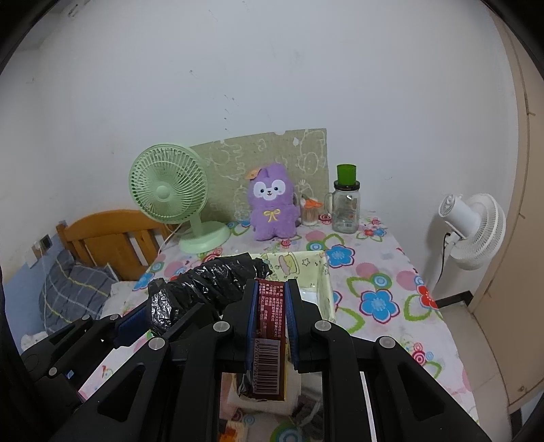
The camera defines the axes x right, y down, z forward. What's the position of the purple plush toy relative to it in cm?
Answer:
(1.2, -5.1, 56.4)
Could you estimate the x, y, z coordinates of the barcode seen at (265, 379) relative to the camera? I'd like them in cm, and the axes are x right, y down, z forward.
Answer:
(-0.2, 7.1, 8.3)
